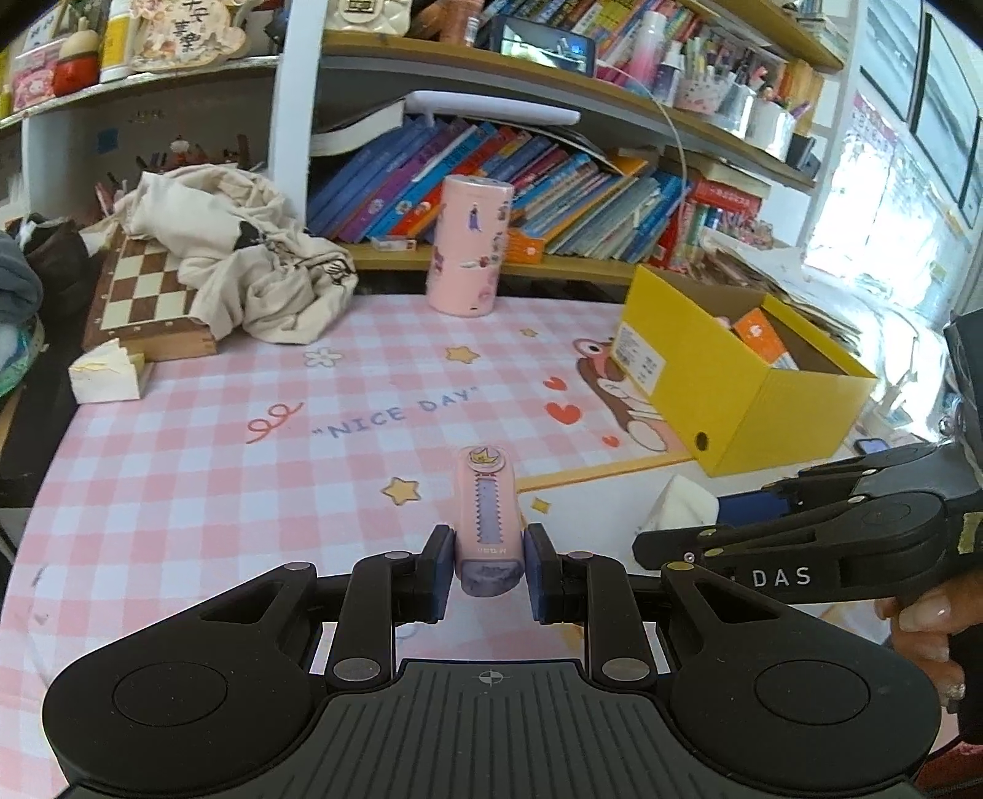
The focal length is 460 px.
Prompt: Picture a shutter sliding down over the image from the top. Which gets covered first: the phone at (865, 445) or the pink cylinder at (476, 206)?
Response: the pink cylinder

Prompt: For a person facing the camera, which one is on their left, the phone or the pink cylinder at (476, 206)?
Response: the phone

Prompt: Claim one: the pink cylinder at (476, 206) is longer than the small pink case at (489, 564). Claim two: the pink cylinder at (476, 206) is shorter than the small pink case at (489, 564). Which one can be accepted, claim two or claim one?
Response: claim one

